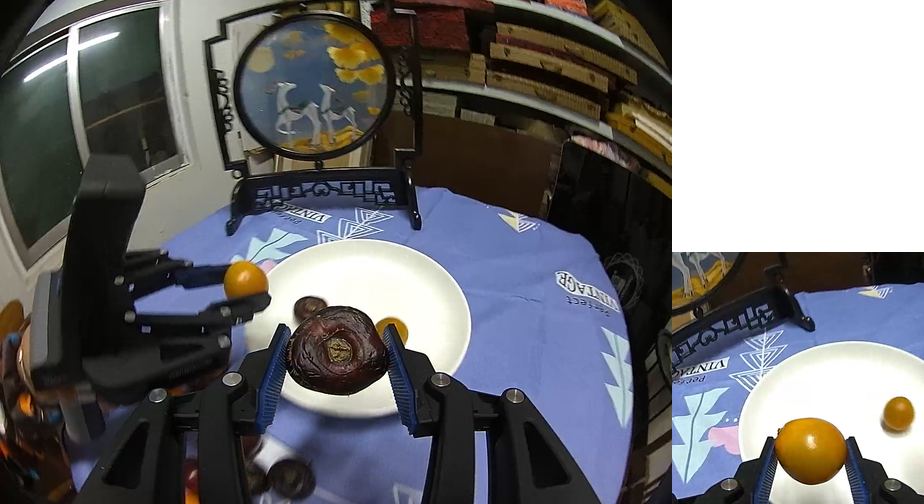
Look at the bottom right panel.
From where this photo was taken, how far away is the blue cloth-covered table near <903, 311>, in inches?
Around 17.3 inches.
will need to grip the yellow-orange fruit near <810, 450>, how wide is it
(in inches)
Around 1.4 inches.
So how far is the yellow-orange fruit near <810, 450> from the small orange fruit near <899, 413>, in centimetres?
Around 14.8 centimetres.
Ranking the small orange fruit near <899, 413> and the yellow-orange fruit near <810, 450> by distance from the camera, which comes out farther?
The small orange fruit.
